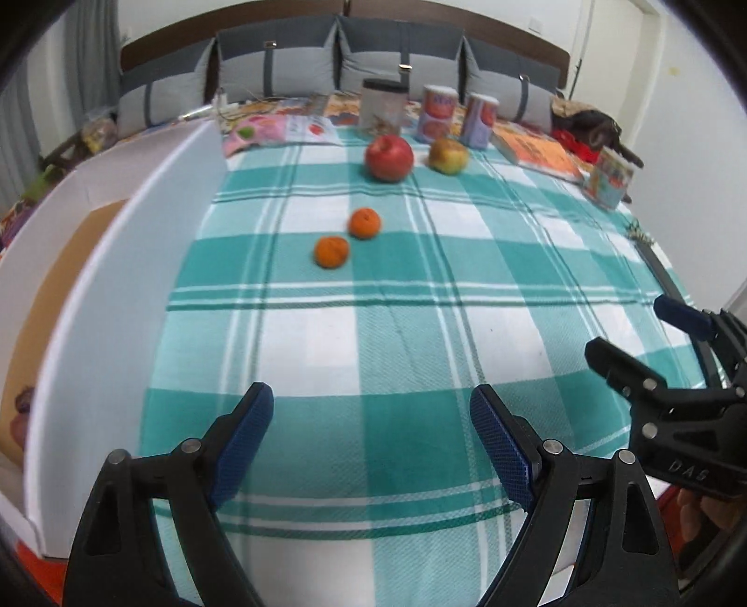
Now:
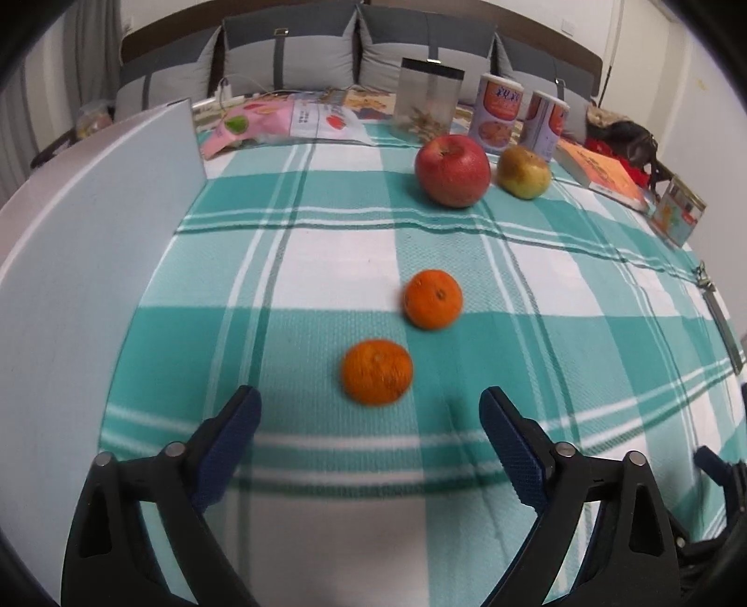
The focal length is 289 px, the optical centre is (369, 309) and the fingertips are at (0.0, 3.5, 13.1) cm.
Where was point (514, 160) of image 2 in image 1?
[438, 148]
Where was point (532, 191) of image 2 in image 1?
[452, 168]
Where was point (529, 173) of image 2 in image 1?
[448, 156]
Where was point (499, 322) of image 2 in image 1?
[406, 237]
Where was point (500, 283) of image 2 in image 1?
[412, 219]
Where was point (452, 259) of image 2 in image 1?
[381, 207]
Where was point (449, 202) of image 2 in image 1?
[385, 178]
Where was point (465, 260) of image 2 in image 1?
[390, 208]
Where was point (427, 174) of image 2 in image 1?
[372, 162]
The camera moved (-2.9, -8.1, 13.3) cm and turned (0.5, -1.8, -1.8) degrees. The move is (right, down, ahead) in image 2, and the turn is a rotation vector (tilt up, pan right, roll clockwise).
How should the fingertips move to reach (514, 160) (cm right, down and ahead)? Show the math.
In image 1: (438, 148)
Lens distortion: too large to triangulate
Estimated depth ≈ 24.5 cm
Right of the camera ≈ 15.2 cm
Down from the camera ≈ -15.5 cm
Offset = (right, down, depth) - fingertips = (15.2, -15.5, 24.5) - (0.0, 3.5, 13.1) = (15.2, -19.0, 11.4) cm
Is that point where the fingertips would close? no
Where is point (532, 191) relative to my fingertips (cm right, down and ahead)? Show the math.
In image 1: (452, 168)
Lens distortion: too large to triangulate
Estimated depth ≈ 25.3 cm
Right of the camera ≈ 17.4 cm
Down from the camera ≈ -12.6 cm
Offset = (right, down, depth) - fingertips = (17.4, -12.6, 25.3) - (0.0, 3.5, 13.1) = (17.4, -16.1, 12.2) cm
Is that point where the fingertips would close? no
